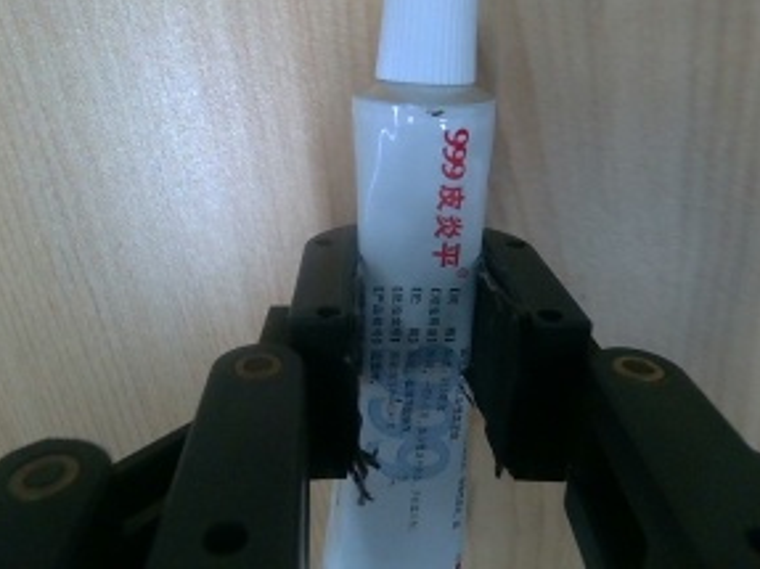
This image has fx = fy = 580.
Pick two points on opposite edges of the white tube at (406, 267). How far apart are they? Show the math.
Actual size: about 1.6 cm
Edge pixels: (364, 265), (475, 272)
Size in the image = sqrt((475 - 364)^2 + (272 - 265)^2) = 111 px
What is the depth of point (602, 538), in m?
0.067
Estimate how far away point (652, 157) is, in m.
0.112
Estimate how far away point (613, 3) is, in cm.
10.3
